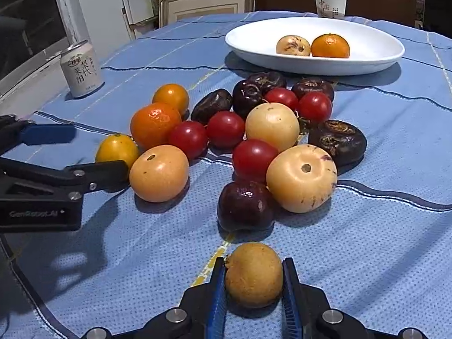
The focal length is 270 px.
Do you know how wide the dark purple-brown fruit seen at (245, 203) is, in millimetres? 31
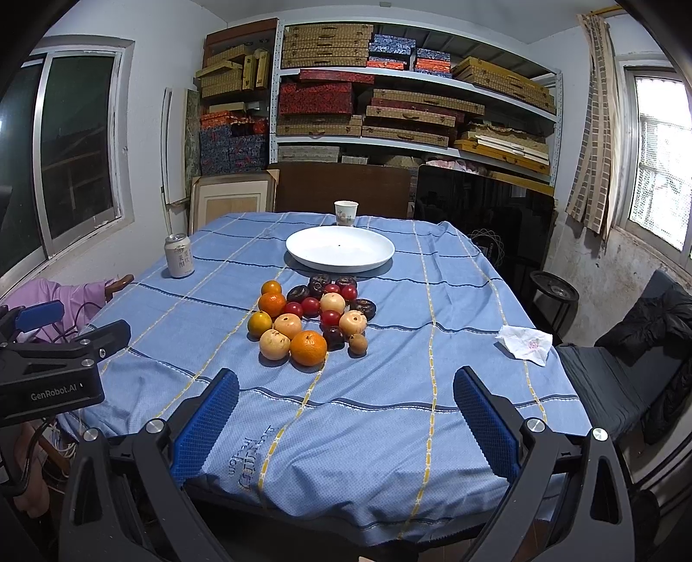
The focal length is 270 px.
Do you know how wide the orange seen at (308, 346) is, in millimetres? 46
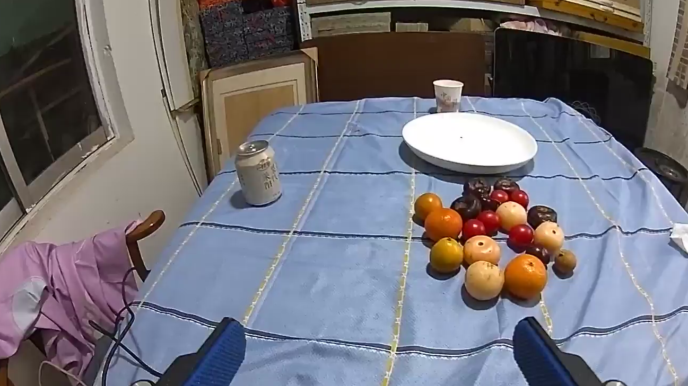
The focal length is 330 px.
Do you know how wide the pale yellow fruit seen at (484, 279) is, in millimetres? 40
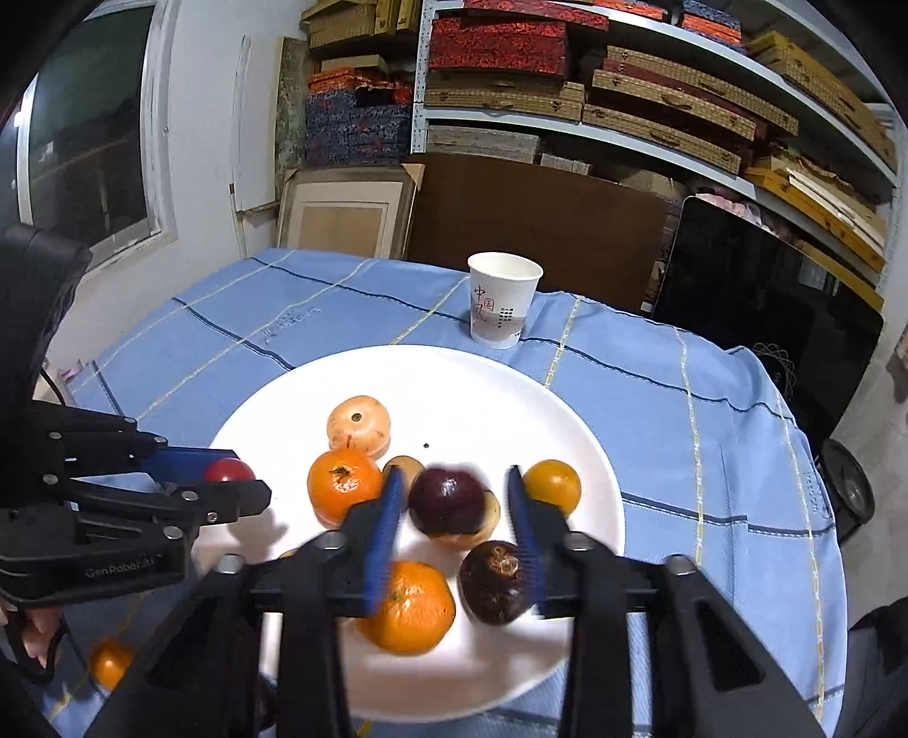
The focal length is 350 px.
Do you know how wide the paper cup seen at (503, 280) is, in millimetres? 57
